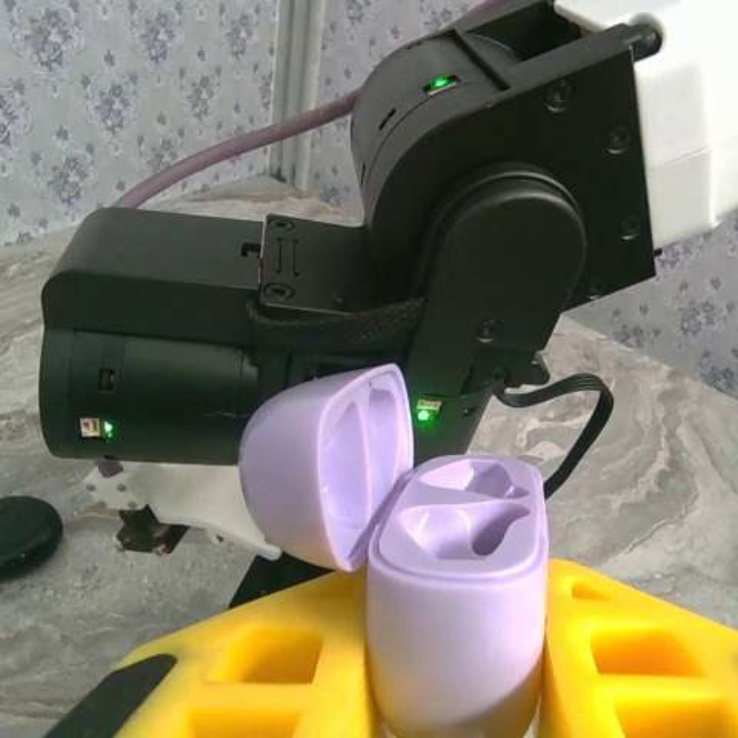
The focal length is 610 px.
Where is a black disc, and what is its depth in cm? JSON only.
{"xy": [5, 535], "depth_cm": 31.6}
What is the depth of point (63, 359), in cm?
14.8
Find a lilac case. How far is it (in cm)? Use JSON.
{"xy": [458, 561], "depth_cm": 6.4}
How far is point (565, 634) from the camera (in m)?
0.068
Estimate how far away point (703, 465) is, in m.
0.540
